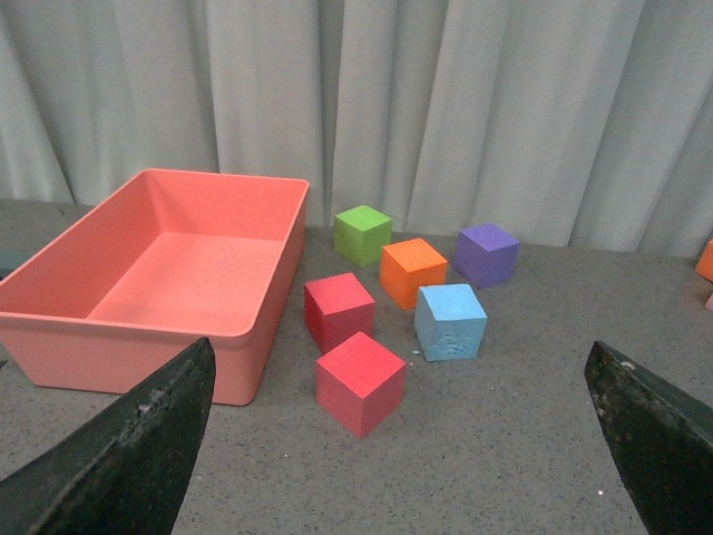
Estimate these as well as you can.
Work out which of the surface at 540,193 and the surface at 614,441 is closer to the camera.
Options: the surface at 540,193 | the surface at 614,441
=> the surface at 614,441
The surface at 604,161 and the surface at 491,64: which one is nearer to the camera?
Options: the surface at 604,161 | the surface at 491,64
=> the surface at 491,64
Along the viewing direction, how far away is the surface at 460,145?
Options: 38 cm | 63 cm
=> 63 cm
Estimate depth: the surface at 145,122.
Options: 14 cm | 30 cm | 64 cm
=> 64 cm
distance from camera to the surface at 658,76?
Options: 58 cm | 104 cm | 184 cm | 33 cm
=> 58 cm
